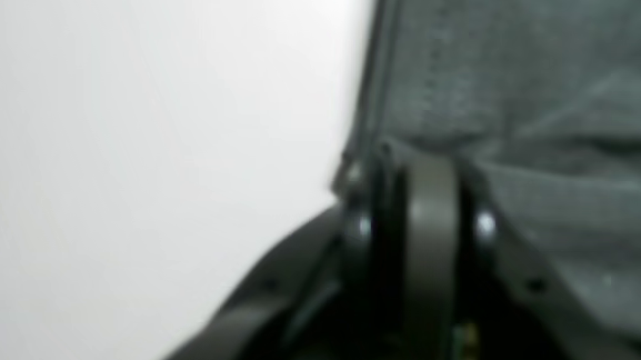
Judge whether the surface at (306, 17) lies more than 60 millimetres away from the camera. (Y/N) Y
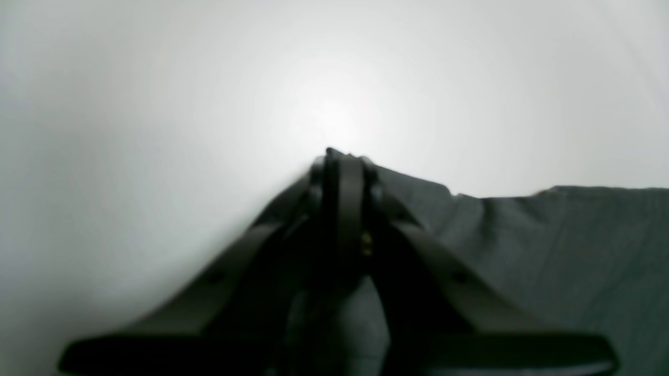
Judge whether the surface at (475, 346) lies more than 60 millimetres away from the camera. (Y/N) N
